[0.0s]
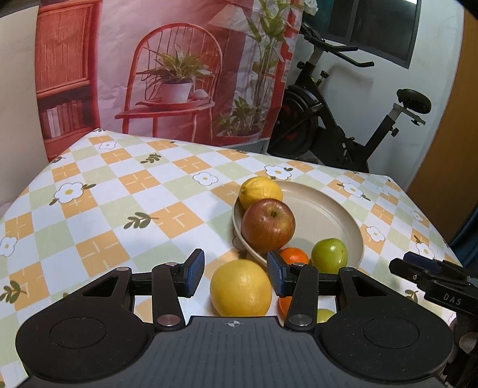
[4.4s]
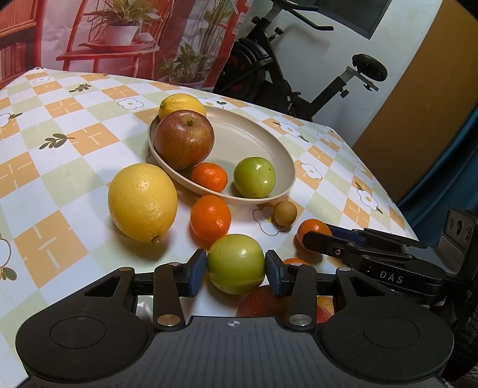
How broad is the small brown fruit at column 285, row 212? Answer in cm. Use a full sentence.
The true width of the small brown fruit at column 285, row 212 is 2.7 cm.

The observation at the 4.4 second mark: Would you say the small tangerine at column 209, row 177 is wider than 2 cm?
Yes.

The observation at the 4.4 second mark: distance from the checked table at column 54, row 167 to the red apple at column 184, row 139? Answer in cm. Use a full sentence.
distance from the checked table at column 54, row 167 to the red apple at column 184, row 139 is roughly 14.9 cm

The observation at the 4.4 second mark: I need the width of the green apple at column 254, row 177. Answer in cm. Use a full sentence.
From the image, the width of the green apple at column 254, row 177 is estimated at 4.6 cm.

